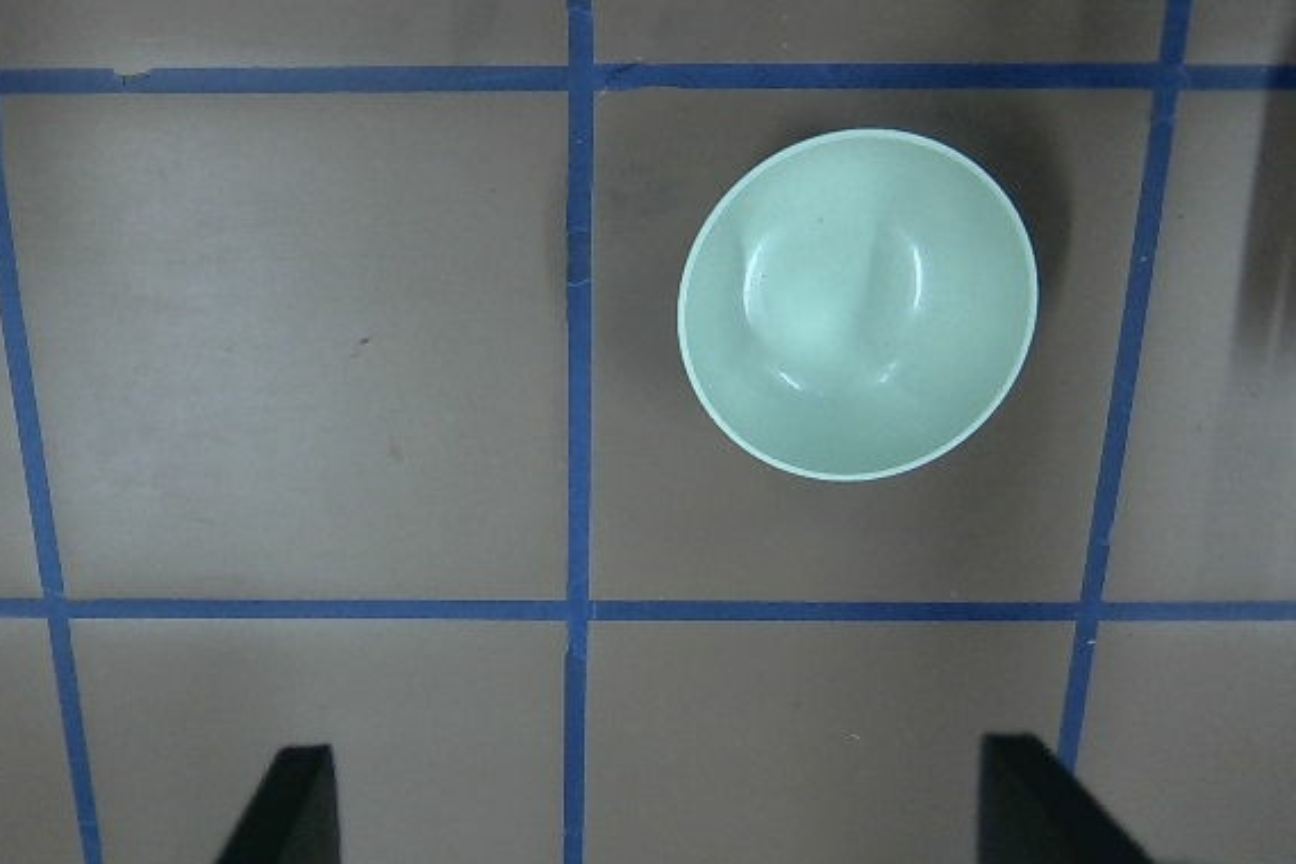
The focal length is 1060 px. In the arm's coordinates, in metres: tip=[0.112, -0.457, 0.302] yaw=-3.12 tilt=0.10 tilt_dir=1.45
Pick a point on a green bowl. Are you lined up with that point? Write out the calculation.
Green bowl: at (858, 289)
Where the gripper would land: (611, 367)
Error right in the image ≈ 0.105 m
Error up in the image ≈ 0.033 m
Image right, in the arm's axes = (cos(yaw), sin(yaw)) = (cos(-3.12), sin(-3.12)) = (-1.000, -0.022)
Image up, in the arm's axes = (-sin(yaw), cos(yaw)) = (0.022, -1.000)
Move = error right × image right + error up × image up = 0.105 × (-1.000, -0.022) + 0.033 × (0.022, -1.000) = (-0.104, -0.035) m
Goal = tip + move = (0.112, -0.457) + (-0.104, -0.035) = (0.008, -0.492) m
Length of the move = √((-0.104)² + (-0.035)²) = 0.110 m
Lined up (within 0.02 m)? 0.110 ≥ 0.02, so no
